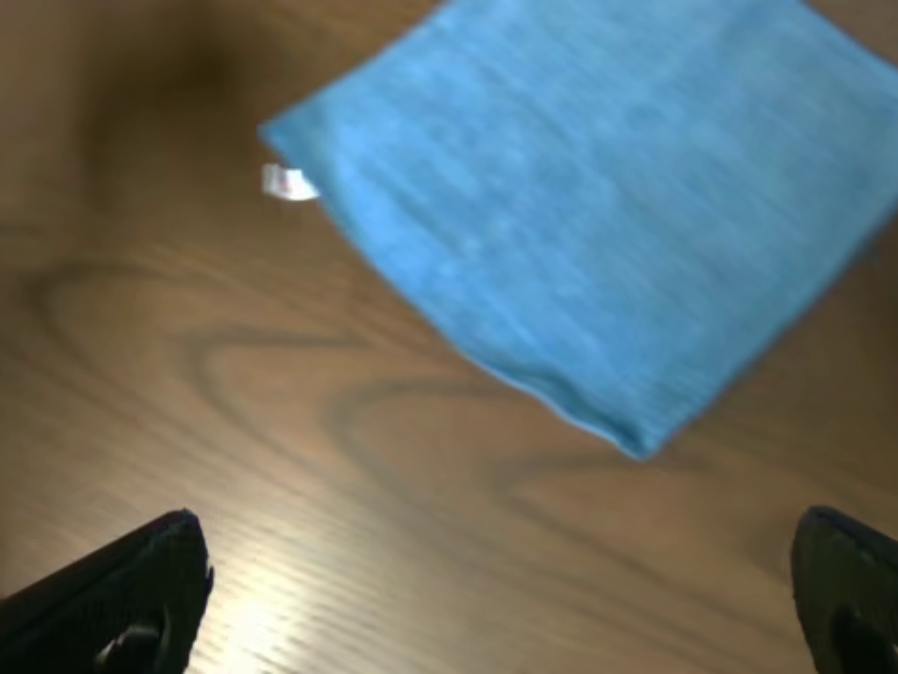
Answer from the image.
how far till the fingertips are even with the white tag
Answer:
Close to 0.30m.
On which side, left or right, of the fingers is the blue cloth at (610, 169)?
Answer:
Right, no doubt.
How far left/right must the TCP travel to sit in line with the white tag?
Answer:
Estimate: 0.13m to the left.
I need the approach-axis distance from the fingertips to the blue cloth.
Answer:
Roughly 0.30m ahead of the tips.
